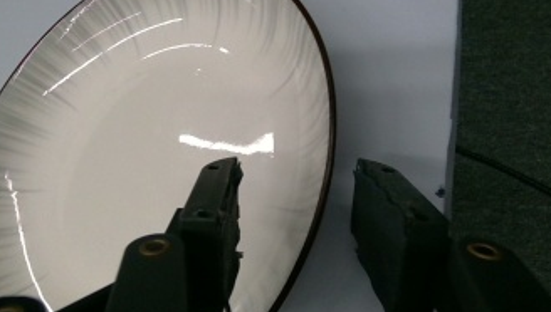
> Not the pixel distance, the real one: how far is the spot at (225, 24) from the spot at (392, 254)?
A: 12.1 centimetres
B: 19.1 centimetres
A
> Is the spot at (125, 148) less than 30 centimetres away from where the picture was taken?
A: Yes
B: No
A
> distance camera the spot at (392, 83)
A: 13.9 centimetres
B: 9.3 centimetres
C: 20.7 centimetres
A
